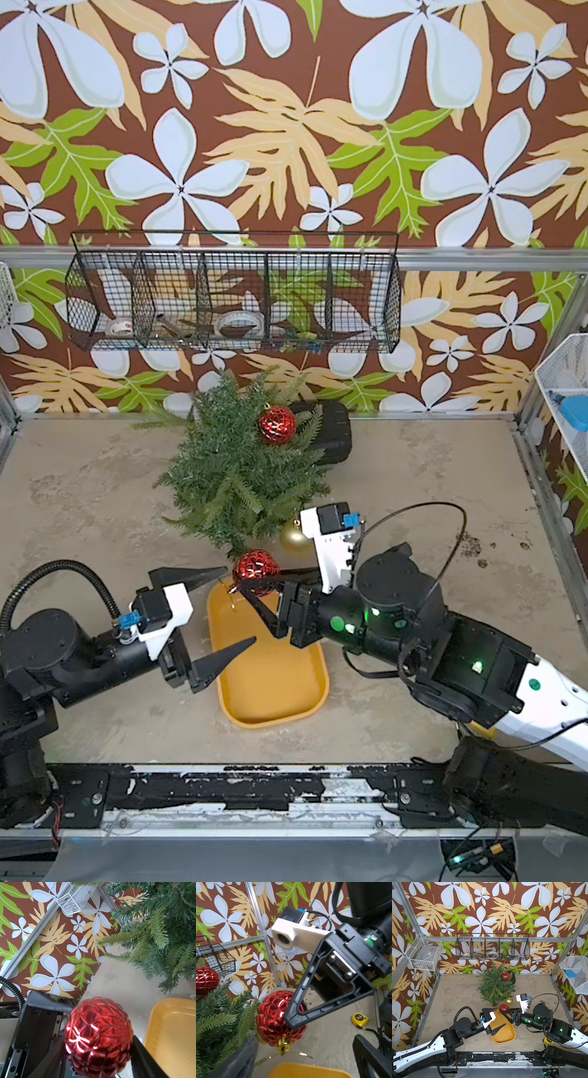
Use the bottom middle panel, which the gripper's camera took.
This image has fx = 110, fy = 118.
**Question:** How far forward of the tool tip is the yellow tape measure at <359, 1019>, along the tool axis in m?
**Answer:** 0.28 m.

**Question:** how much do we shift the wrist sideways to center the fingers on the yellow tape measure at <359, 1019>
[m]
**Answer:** Right 0.23 m.

